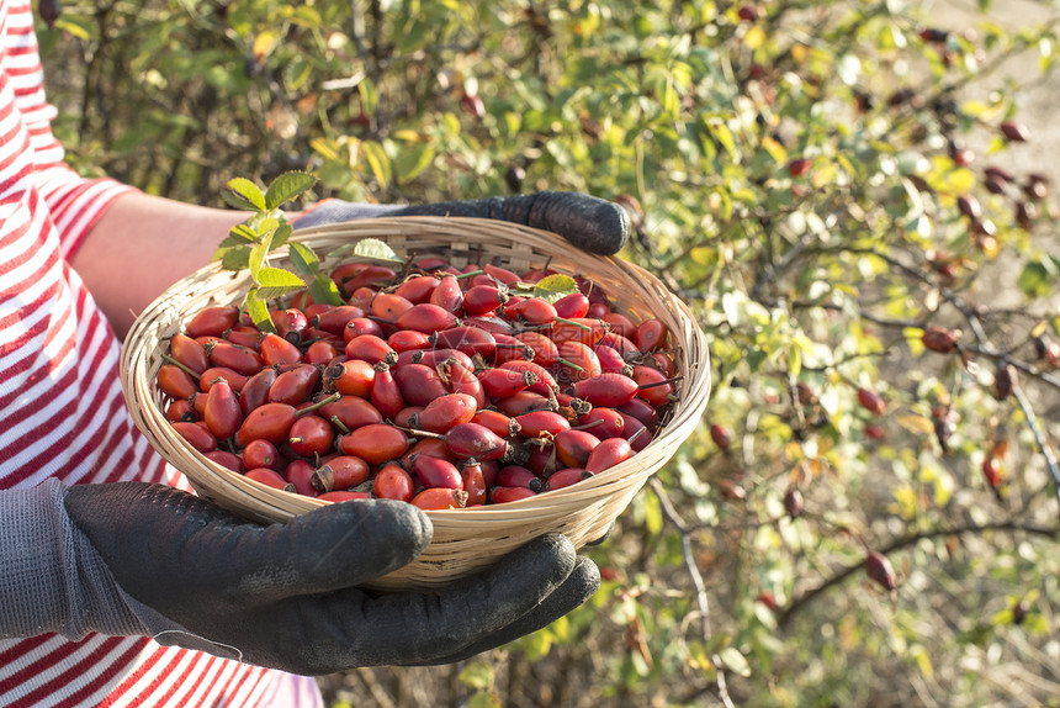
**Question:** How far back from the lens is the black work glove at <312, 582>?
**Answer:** About 15.8 in

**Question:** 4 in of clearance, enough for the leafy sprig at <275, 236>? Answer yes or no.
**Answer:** Yes

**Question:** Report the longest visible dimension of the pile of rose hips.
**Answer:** About 8.2 in

